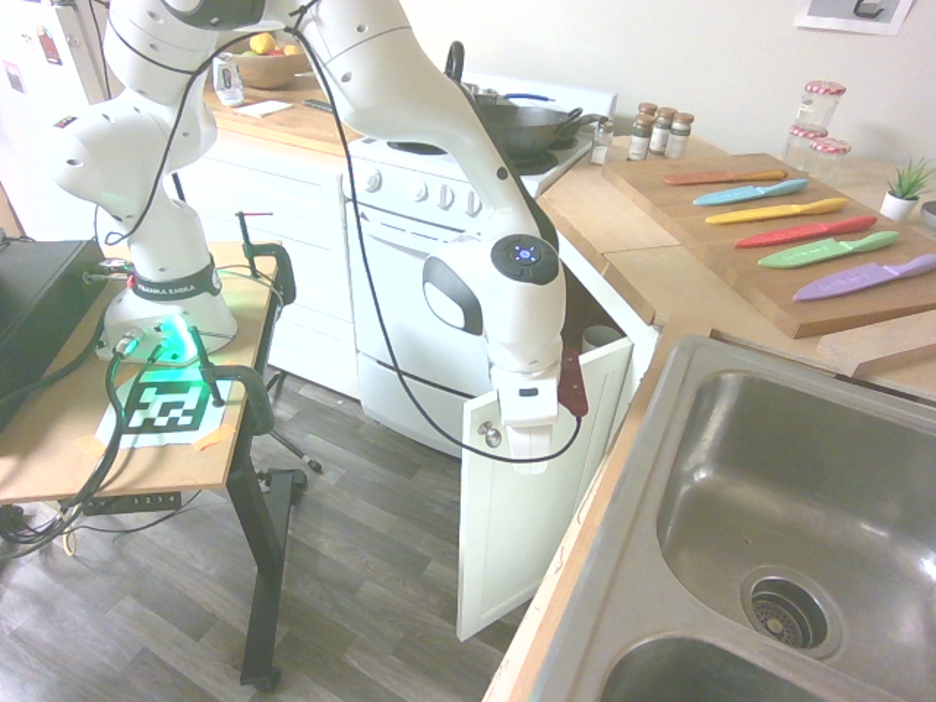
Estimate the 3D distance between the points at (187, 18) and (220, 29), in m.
0.029
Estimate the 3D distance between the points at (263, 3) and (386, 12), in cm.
11.5
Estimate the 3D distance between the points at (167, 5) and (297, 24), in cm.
12.1
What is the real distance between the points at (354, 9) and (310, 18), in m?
0.045
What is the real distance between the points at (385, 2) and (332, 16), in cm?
5.3
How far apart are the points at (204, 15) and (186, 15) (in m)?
0.019
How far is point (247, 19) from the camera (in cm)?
55.1
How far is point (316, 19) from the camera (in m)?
0.541
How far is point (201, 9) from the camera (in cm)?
53.4
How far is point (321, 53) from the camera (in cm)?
55.6
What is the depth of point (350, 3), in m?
0.532
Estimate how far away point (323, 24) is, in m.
0.540
